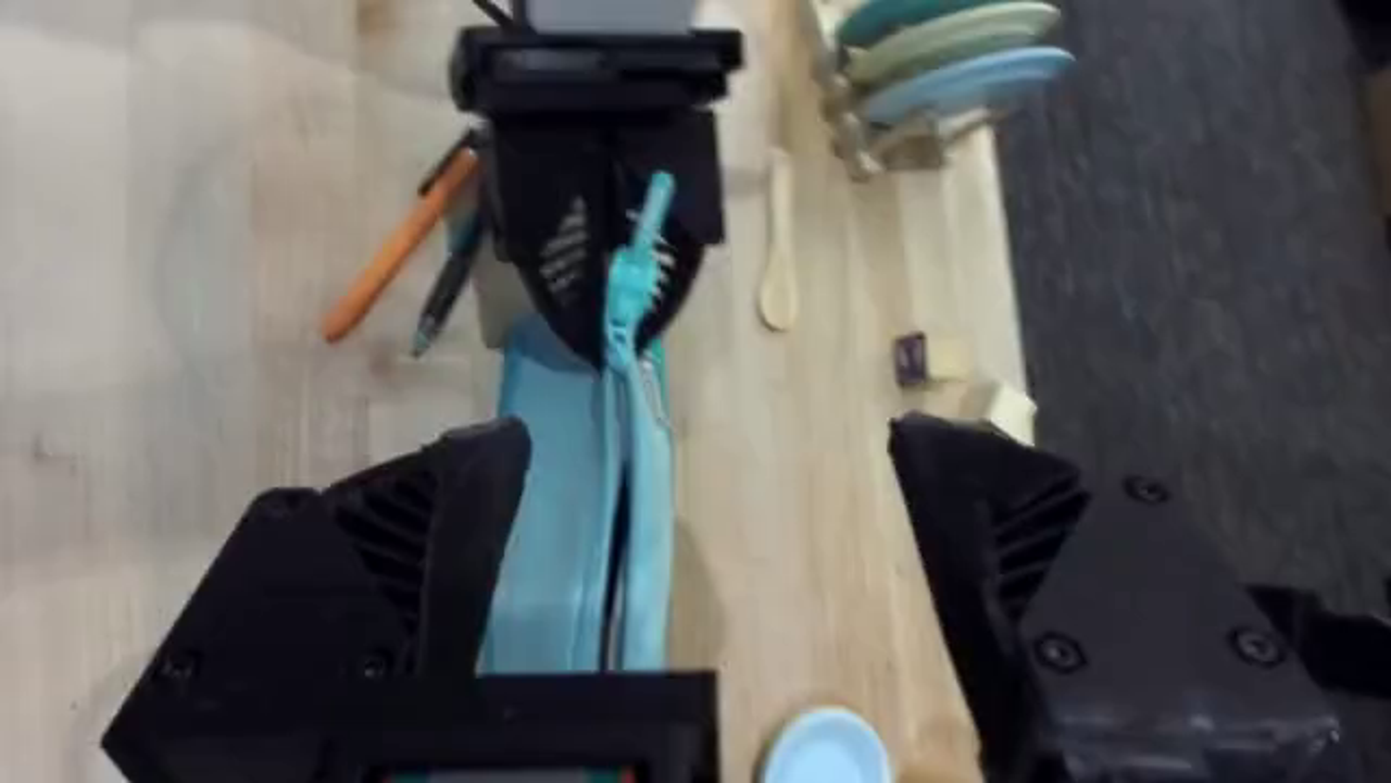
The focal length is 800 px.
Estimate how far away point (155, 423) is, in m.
0.329
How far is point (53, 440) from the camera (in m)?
0.314
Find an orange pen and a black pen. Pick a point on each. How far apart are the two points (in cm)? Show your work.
Orange pen: pixel (344, 316), depth: about 35.9 cm
Black pen: pixel (466, 238), depth: about 38.7 cm
Difference in the image plane: about 6.1 cm
Depth difference = 38.7 - 35.9 = 2.8 cm
Total distance = sqrt(difference in the image plane^2 + depth difference^2) = sqrt(6.1^2 + 2.8^2) = 6.7 cm
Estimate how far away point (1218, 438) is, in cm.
194.7
